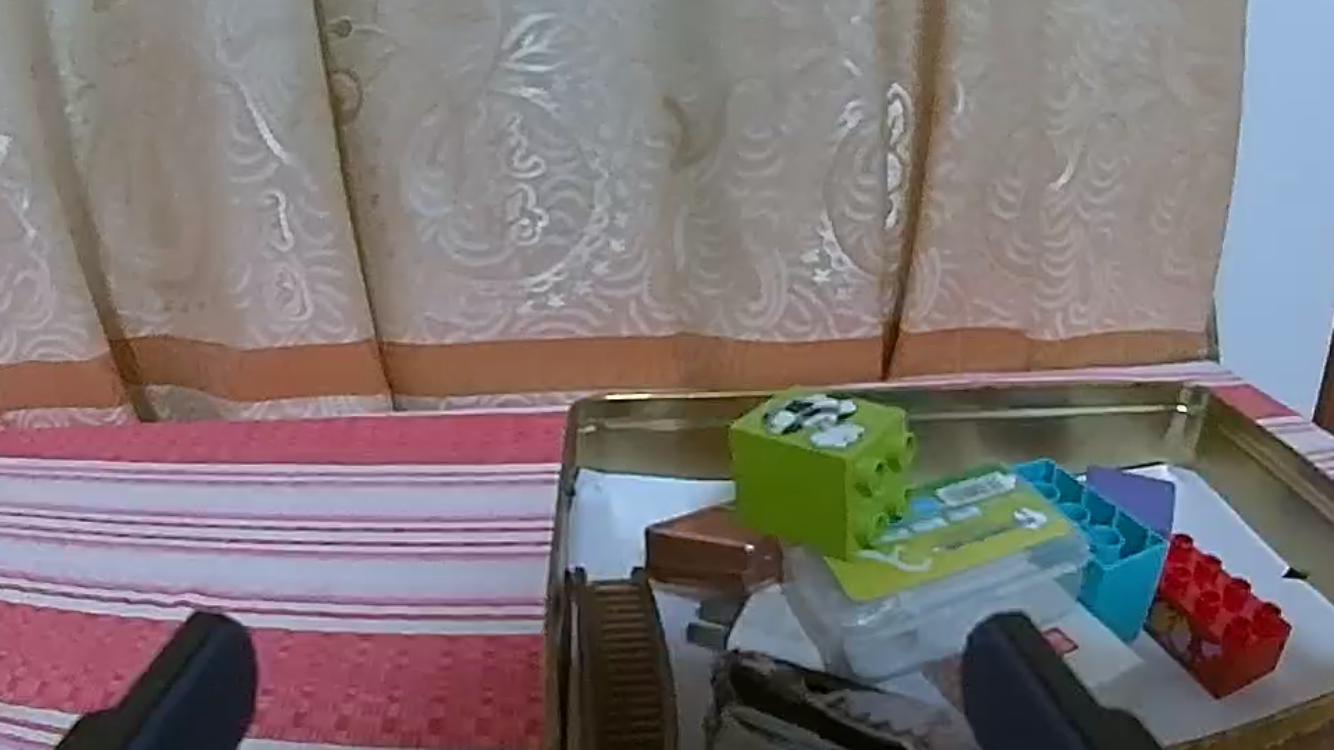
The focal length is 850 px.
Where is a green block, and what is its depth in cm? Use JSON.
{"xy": [820, 465], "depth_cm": 21.3}
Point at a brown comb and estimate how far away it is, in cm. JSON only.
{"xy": [626, 728], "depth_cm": 20.3}
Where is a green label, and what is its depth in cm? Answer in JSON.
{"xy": [966, 521], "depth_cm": 22.3}
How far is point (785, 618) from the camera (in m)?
0.23
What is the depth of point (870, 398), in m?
0.33
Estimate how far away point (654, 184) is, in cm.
40.7
